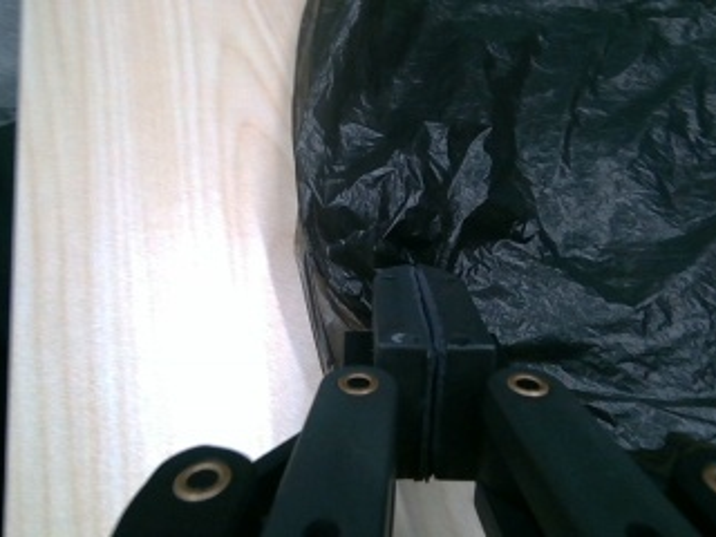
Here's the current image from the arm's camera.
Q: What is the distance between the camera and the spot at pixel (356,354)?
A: ~8.5 centimetres
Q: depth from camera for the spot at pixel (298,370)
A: ~10.6 centimetres
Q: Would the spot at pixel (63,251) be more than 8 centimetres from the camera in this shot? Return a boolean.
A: true
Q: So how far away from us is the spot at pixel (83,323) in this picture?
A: ~11.7 centimetres
